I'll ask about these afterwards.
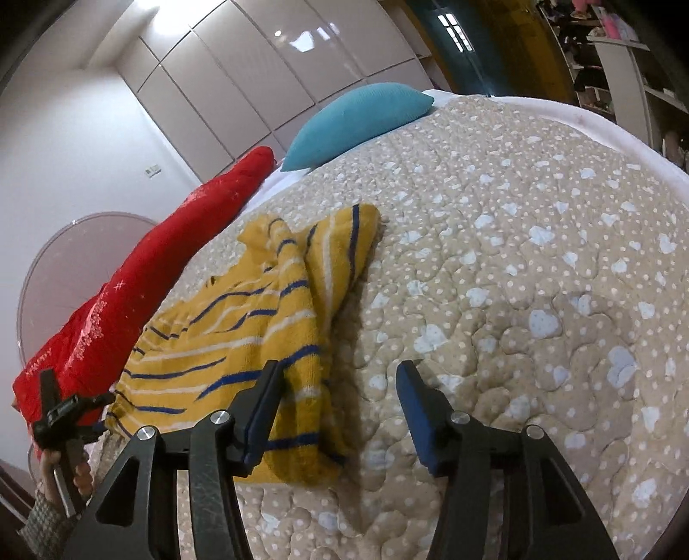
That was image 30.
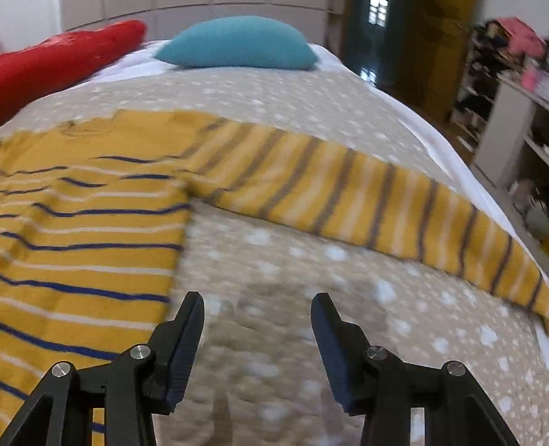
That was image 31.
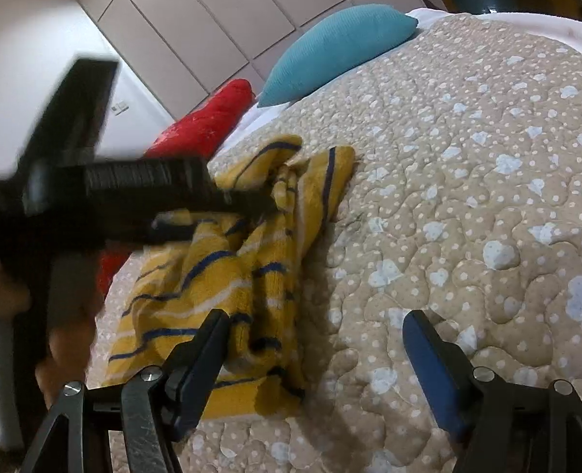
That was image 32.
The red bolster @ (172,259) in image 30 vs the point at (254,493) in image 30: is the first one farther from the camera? Yes.
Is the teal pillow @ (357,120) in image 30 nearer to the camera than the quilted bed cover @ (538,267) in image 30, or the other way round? The nearer one is the quilted bed cover.
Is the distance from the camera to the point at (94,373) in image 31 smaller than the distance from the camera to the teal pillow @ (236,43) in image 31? Yes.
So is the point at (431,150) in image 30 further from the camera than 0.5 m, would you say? No.
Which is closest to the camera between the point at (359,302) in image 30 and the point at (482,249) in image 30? Looks like the point at (482,249) in image 30.
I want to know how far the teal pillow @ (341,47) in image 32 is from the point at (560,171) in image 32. Looks like 0.605 m.
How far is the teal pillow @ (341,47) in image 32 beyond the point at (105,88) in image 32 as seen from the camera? Around 0.443 m, I think.
